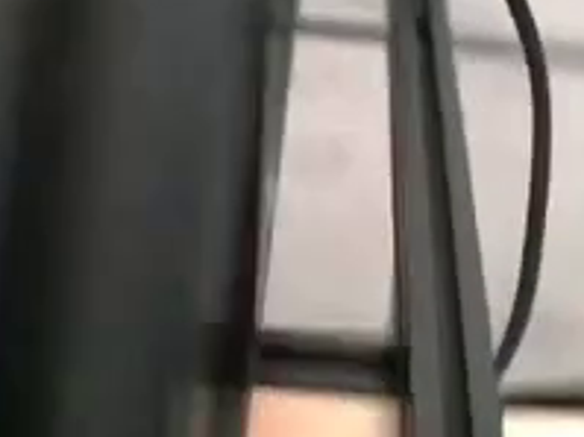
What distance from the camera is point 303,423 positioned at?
8.82 inches

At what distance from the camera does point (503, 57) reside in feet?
6.529

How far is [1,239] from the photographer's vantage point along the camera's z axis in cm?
5.9

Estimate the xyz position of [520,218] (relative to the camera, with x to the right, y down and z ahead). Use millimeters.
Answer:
(374, 0, 1583)

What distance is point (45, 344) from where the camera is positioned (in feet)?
0.197

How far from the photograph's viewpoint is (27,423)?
0.060 metres

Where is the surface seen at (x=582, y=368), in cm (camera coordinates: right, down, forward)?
(40.3, 20.9, 134.7)

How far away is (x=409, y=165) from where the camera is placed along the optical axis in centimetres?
28.2

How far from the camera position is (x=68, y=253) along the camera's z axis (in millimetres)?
60

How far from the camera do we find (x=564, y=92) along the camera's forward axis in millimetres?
1908

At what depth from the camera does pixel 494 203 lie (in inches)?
63.06
